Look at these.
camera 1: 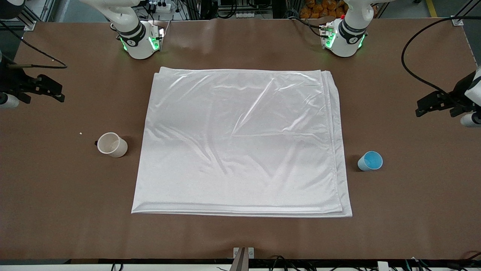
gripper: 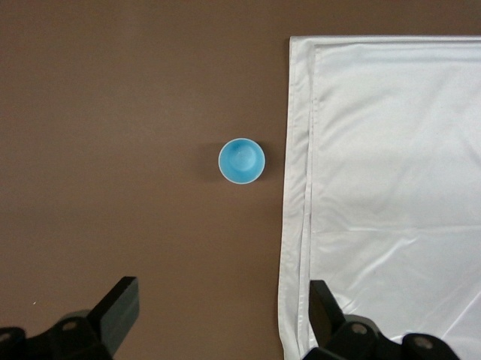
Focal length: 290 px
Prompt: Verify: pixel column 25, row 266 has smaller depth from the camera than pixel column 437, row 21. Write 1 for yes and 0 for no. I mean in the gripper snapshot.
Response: 0

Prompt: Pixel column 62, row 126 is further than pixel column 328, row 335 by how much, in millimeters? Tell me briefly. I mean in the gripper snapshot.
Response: I'd say 446 mm.

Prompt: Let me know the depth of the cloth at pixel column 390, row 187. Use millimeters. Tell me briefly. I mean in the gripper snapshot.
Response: I'd say 566 mm.

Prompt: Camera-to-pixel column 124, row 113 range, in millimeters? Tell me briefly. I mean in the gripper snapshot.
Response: 557 mm from the camera.

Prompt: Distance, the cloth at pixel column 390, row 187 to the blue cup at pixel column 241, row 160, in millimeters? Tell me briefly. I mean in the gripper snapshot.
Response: Looks like 296 mm.

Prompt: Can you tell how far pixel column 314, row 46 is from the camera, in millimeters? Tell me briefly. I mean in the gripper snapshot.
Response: It's roughly 526 mm from the lens.

